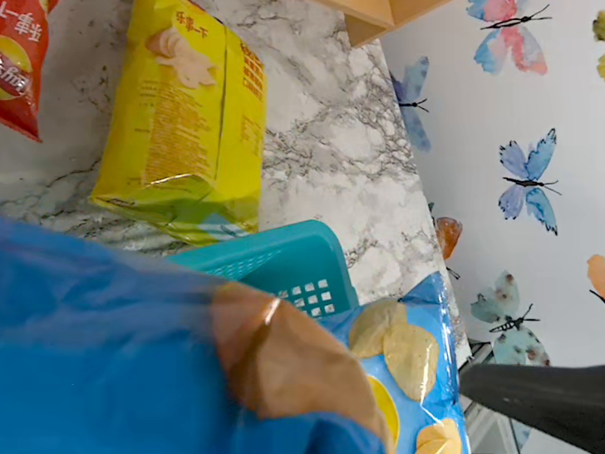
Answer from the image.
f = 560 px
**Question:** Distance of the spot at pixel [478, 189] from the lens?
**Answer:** That's 83.9 centimeters.

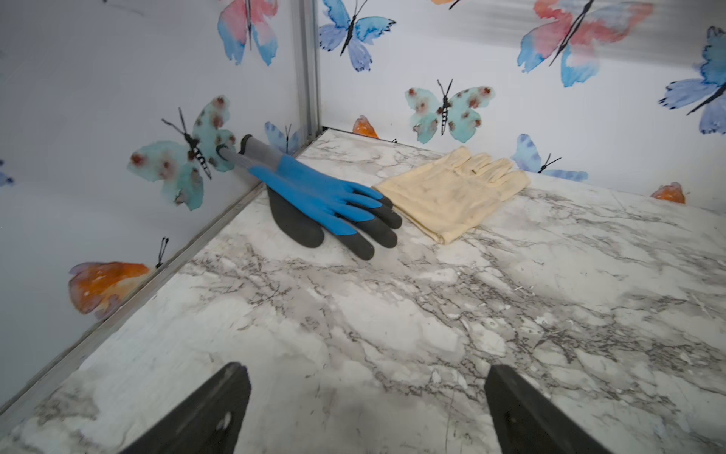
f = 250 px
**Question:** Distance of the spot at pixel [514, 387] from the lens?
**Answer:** That's 7.9 centimeters.

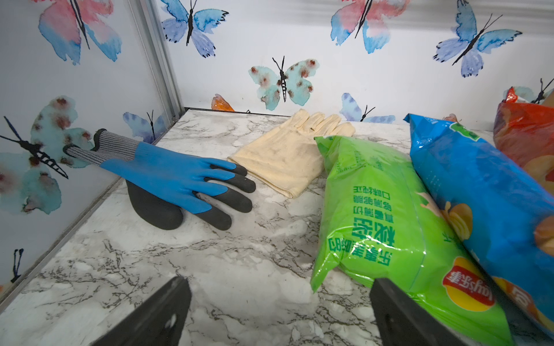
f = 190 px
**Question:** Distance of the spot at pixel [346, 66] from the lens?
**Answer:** That's 41.5 centimeters.

